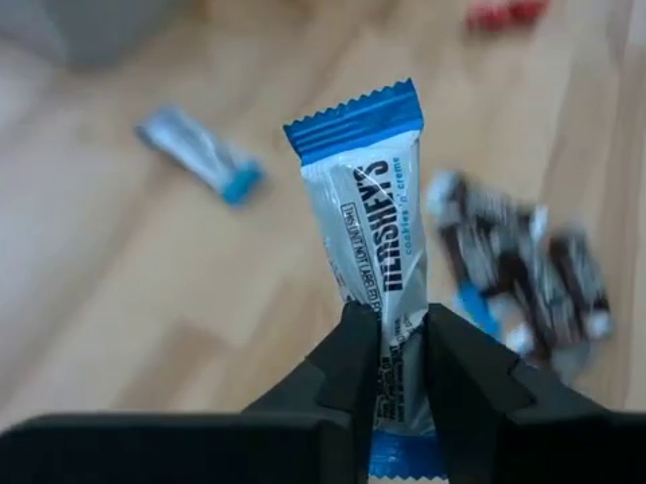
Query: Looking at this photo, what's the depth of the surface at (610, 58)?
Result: 36.9 cm
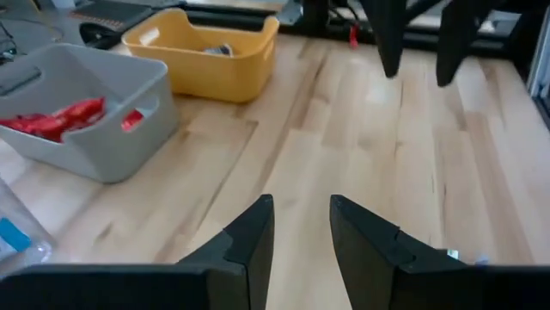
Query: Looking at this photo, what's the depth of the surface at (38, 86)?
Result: 36.0 cm
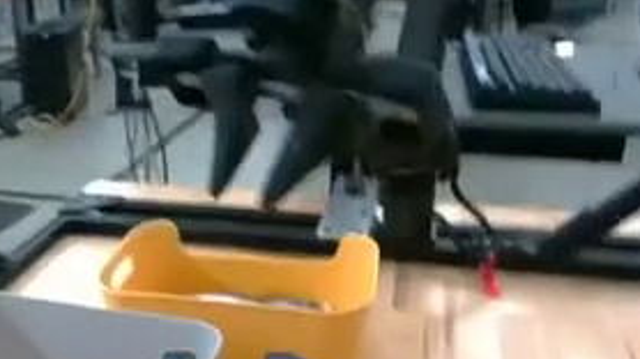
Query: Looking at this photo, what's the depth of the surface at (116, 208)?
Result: 83.9 cm
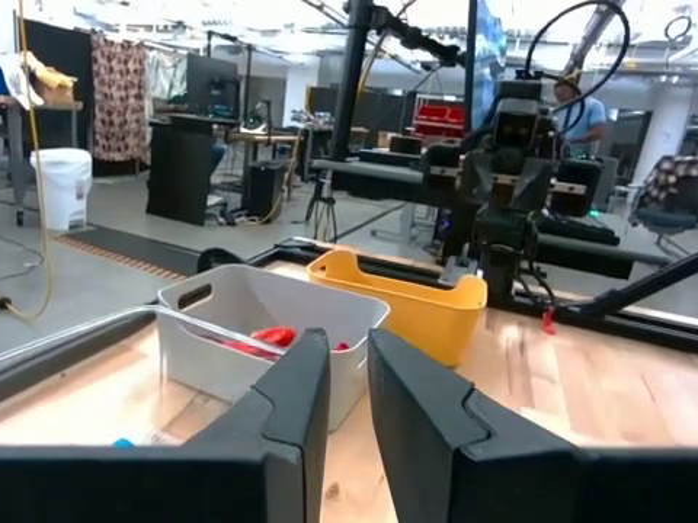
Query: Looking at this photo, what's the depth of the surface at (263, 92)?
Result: 537.9 cm
